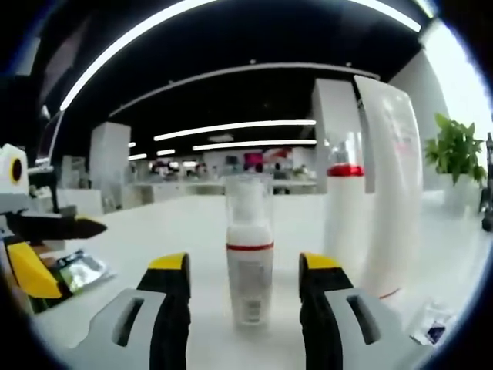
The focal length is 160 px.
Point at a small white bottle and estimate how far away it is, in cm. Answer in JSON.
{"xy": [249, 192], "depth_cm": 9.4}
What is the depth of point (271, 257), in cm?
9.2
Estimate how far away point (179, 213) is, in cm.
53.8
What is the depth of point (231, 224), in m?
0.094
